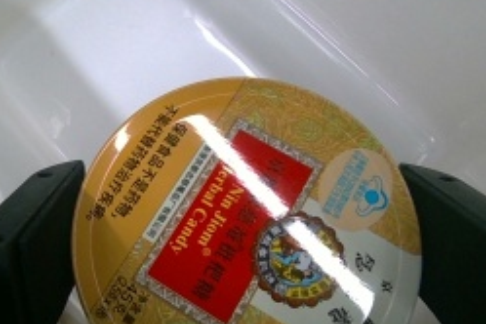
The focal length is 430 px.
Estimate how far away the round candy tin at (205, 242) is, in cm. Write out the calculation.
True size: about 6.6 cm
Edge pixels: (75, 242), (418, 242)
Apparent size = 418 - 75 = 343 px
Depth = focal length * true size / apparent size = 430 * 6.6 / 343 = 8.3 cm
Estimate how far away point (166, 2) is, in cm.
24.8
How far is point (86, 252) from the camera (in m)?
0.081
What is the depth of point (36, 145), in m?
0.233
